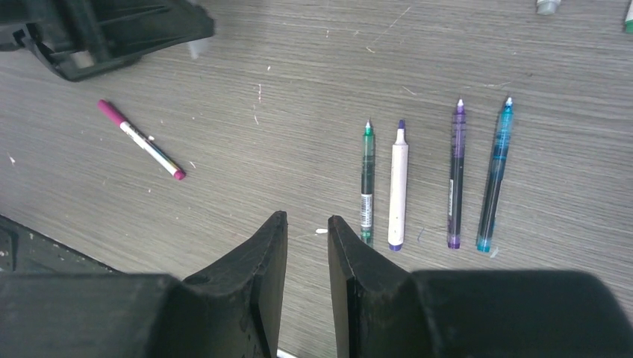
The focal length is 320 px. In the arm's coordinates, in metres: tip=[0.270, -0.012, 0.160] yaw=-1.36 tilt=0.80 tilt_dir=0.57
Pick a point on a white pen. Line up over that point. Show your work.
White pen: pixel (401, 147)
Going straight down, the gripper lands at: (364, 183)
Gap right in the picture ≈ 0.030 m
Gap up in the picture ≈ 0.031 m
Picture right, in the arm's axes = (cos(yaw), sin(yaw)) = (cos(-1.36), sin(-1.36)) = (0.209, -0.978)
Picture up, in the arm's axes = (-sin(yaw), cos(yaw)) = (0.978, 0.209)
Move = gap right × picture right + gap up × picture up = 0.030 × (0.209, -0.978) + 0.031 × (0.978, 0.209) = (0.037, -0.023) m
New position = tip + move = (0.270, -0.012) + (0.037, -0.023) = (0.307, -0.035) m
Length of the move = √(0.037² + (-0.023)²) = 0.044 m
Lined up already (within 0.02 m)? 0.044 ≥ 0.02, so no
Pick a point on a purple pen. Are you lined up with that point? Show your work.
Purple pen: pixel (457, 143)
Going straight down, the gripper lands at: (364, 183)
Gap right in the picture ≈ 0.073 m
Gap up in the picture ≈ 0.035 m
Picture right, in the arm's axes = (cos(yaw), sin(yaw)) = (cos(-1.36), sin(-1.36)) = (0.209, -0.978)
Picture up, in the arm's axes = (-sin(yaw), cos(yaw)) = (0.978, 0.209)
Move = gap right × picture right + gap up × picture up = 0.073 × (0.209, -0.978) + 0.035 × (0.978, 0.209) = (0.049, -0.064) m
New position = tip + move = (0.270, -0.012) + (0.049, -0.064) = (0.319, -0.076) m
Length of the move = √(0.049² + (-0.064)²) = 0.081 m
Lined up (within 0.02 m)? 0.081 ≥ 0.02, so no
